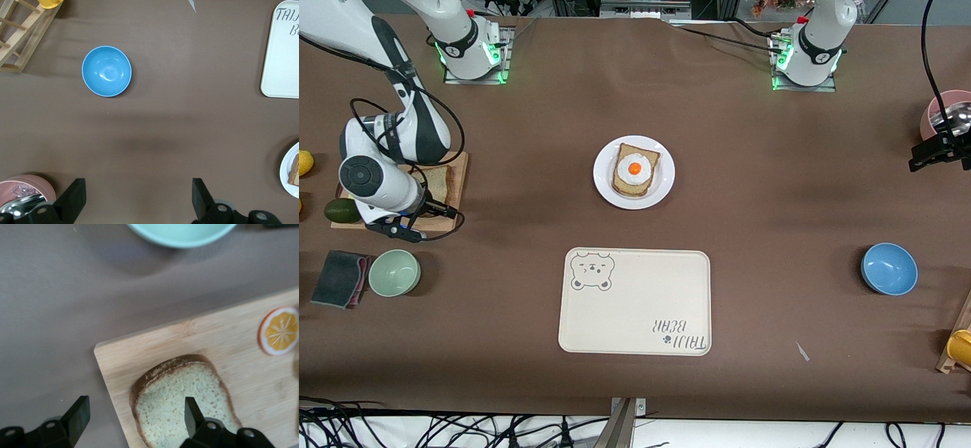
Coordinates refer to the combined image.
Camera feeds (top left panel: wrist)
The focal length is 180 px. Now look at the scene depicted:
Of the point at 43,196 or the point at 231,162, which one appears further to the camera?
the point at 231,162

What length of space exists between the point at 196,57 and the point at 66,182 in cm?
58.0

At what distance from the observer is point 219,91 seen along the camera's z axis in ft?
1.793

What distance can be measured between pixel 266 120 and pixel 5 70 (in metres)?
0.772

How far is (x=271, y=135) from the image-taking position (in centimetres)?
57.3

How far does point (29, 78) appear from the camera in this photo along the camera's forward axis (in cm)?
54.1

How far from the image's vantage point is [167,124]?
56.6 centimetres

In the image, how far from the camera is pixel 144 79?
541 mm

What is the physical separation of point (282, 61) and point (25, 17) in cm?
75.2

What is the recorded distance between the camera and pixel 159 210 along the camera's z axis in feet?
2.053

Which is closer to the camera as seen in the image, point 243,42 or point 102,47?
point 102,47

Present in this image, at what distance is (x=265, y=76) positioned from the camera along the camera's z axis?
0.536 m

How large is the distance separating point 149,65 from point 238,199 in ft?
1.774

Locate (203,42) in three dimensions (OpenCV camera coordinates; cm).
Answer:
(15.3, -20.6, 52.0)

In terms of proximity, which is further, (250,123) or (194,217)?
(194,217)

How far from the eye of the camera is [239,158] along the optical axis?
0.588 m

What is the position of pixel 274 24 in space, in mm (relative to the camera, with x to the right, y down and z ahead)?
(350, -254, 508)
